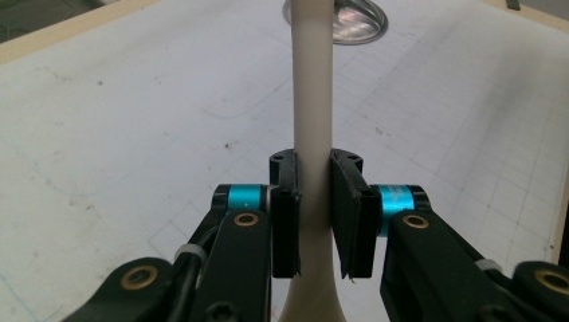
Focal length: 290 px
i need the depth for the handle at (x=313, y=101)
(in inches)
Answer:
3.6
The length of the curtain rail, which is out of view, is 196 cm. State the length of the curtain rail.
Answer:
196 cm
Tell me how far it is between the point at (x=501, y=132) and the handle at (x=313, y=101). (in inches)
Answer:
11.8
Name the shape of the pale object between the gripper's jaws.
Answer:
Long and narrow, flaring at the bottom
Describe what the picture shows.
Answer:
A black robotic gripper with blue-green cylindrical parts holds a pale, upright handle-like object above a white surface marked with faint grid lines, with a shiny metal object in the background.
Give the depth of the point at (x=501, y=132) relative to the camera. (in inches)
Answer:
11.8
